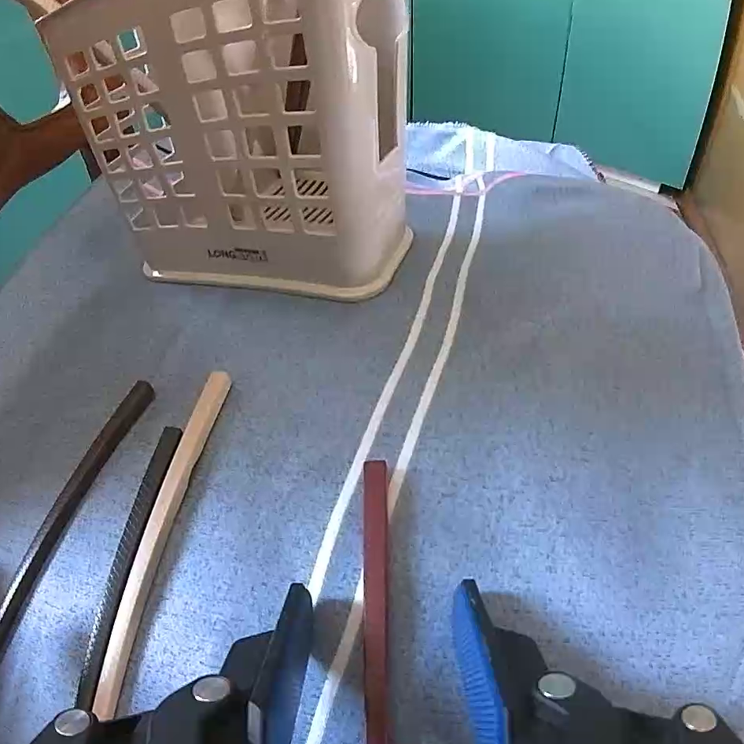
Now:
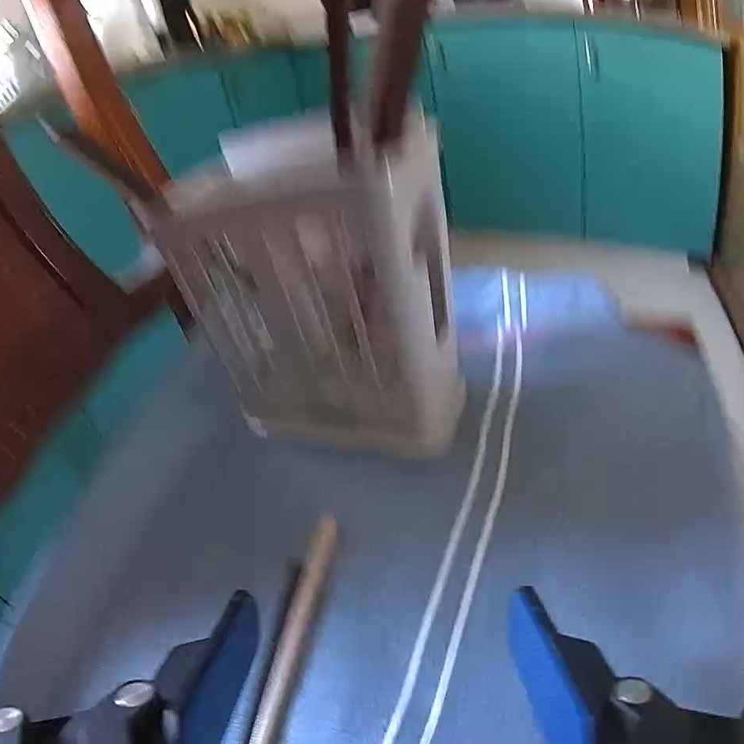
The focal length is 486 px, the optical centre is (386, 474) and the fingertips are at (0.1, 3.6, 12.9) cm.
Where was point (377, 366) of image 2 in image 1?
[299, 189]
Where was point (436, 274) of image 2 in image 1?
[386, 95]
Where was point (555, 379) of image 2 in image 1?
[524, 234]
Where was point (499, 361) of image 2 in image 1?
[455, 207]
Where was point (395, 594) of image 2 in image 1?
[301, 467]
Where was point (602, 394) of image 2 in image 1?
[581, 256]
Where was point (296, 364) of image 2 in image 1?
[201, 188]
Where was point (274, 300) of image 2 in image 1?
[176, 99]
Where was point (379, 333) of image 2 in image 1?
[305, 143]
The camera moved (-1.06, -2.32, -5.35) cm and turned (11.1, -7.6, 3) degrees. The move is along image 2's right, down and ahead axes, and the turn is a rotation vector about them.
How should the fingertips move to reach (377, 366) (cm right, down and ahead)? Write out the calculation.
In image 1: (299, 189)
Lens distortion: too large to triangulate
Depth by eye ~ 21.7 cm
Right of the camera = (x - centre x) * depth / focal length = (377 - 386) * 21.7 / 486 = -0.4 cm
Down from the camera = (y - centre y) * depth / focal length = (366 - 474) * 21.7 / 486 = -4.8 cm
From the fingertips = (right, down, depth) - fingertips = (-0.4, -4.8, 21.7) - (0.1, 3.6, 12.9) = (-0.5, -8.4, 8.8) cm
Between the fingers? no
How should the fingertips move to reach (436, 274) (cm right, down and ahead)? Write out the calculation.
In image 1: (386, 95)
Lens distortion: too large to triangulate
Depth by eye ~ 21.3 cm
Right of the camera ~ 2.3 cm
Down from the camera ~ -9.4 cm
From the fingertips = (right, down, depth) - fingertips = (2.3, -9.4, 21.3) - (0.1, 3.6, 12.9) = (2.2, -13.0, 8.4) cm
Between the fingers? no
